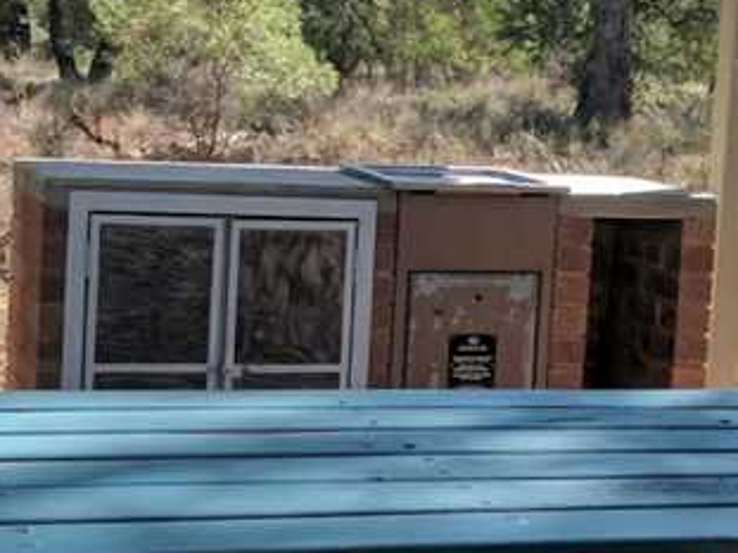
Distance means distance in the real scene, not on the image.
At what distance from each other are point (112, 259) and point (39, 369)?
1.26 ft

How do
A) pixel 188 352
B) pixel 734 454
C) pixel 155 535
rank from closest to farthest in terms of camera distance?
pixel 155 535
pixel 734 454
pixel 188 352

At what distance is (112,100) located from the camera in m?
16.8

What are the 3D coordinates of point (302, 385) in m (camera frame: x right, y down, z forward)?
(-0.20, 0.32, 5.35)

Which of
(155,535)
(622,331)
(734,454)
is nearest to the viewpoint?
(155,535)

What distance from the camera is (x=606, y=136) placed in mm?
18978

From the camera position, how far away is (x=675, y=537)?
236cm

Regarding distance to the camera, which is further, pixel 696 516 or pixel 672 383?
pixel 672 383

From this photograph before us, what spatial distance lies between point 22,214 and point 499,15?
2095cm

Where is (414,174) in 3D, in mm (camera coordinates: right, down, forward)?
(144, -324, 5673)

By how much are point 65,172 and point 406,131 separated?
1262 centimetres

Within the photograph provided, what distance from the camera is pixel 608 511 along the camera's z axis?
2.49 metres

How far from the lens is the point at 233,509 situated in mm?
2380

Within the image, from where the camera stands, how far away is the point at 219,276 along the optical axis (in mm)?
5212

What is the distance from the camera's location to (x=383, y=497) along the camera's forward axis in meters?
2.50

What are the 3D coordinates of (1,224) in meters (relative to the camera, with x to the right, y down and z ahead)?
(-2.41, -0.35, 11.95)

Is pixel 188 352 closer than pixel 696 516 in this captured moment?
No

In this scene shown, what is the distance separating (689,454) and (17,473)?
109cm

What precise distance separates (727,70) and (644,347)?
100cm

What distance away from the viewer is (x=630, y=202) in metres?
5.60

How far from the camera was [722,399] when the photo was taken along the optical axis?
11.6 ft

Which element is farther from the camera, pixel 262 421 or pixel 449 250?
pixel 449 250

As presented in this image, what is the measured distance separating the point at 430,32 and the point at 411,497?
2400cm
